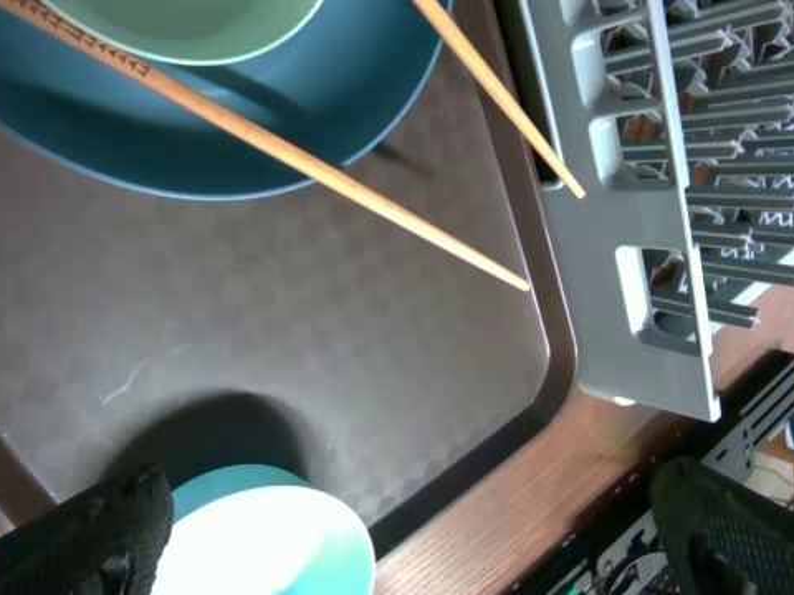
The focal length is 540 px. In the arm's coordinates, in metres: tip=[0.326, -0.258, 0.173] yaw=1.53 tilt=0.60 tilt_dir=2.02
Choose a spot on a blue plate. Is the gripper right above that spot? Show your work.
Blue plate: at (328, 90)
Where the gripper would land: (204, 308)
Offset right in the picture ~ 0.054 m
Offset up in the picture ~ 0.097 m
Picture right, in the arm's axes = (cos(yaw), sin(yaw)) = (cos(1.53), sin(1.53)) = (0.041, 0.999)
Picture up, in the arm's axes = (-sin(yaw), cos(yaw)) = (-0.999, 0.041)
Move = offset right * picture right + offset up * picture up = 0.054 * (0.041, 0.999) + 0.097 * (-0.999, 0.041) = (-0.095, 0.058) m
Goal = tip + move = (0.326, -0.258) + (-0.095, 0.058) = (0.231, -0.200) m
Distance to move = sqrt((-0.095)**2 + 0.058**2) = 0.111 m
Lined up (within 0.02 m)? 0.111 >= 0.02, so no
